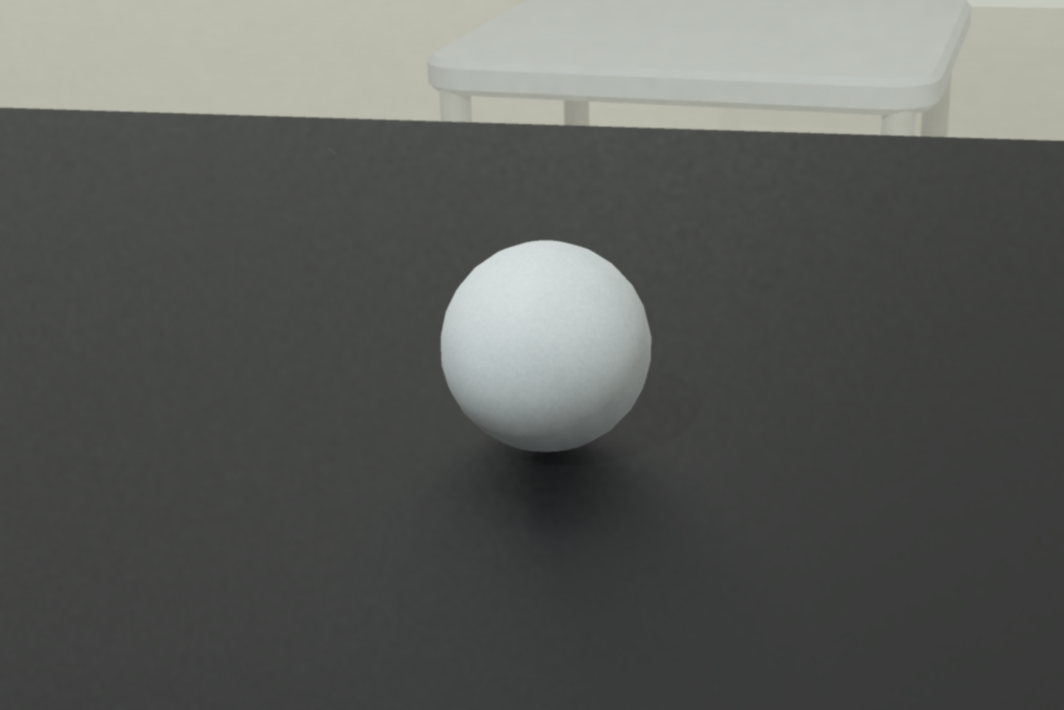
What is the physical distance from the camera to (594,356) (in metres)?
0.335

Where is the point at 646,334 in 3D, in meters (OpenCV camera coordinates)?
(0.023, -0.004, 0.347)

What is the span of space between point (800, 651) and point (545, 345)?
82 mm

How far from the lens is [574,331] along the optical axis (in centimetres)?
33.3

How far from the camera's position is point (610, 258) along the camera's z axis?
18.79 inches

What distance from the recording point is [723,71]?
1420mm

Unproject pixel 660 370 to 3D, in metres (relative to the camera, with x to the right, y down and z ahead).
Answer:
(0.029, 0.004, 0.398)

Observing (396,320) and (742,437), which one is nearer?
(742,437)

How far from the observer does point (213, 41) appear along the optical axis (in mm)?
4055

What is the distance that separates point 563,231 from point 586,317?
0.169m

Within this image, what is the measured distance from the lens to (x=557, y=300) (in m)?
0.334

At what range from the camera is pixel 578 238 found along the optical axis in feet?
1.624

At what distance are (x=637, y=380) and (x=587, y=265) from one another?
2.5 cm

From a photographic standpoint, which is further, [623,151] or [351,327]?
[623,151]

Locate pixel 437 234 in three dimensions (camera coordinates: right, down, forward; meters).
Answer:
(-0.027, -0.035, 0.502)

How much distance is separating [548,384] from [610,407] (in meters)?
0.015

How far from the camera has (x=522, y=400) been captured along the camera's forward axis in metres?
0.336

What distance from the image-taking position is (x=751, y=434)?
1.192ft

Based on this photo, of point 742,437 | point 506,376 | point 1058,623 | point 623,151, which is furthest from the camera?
point 623,151

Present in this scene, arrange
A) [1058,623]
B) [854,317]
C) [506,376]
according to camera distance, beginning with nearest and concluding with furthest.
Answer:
[1058,623] < [506,376] < [854,317]

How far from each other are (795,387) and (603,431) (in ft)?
0.196

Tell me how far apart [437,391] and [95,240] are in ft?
0.528
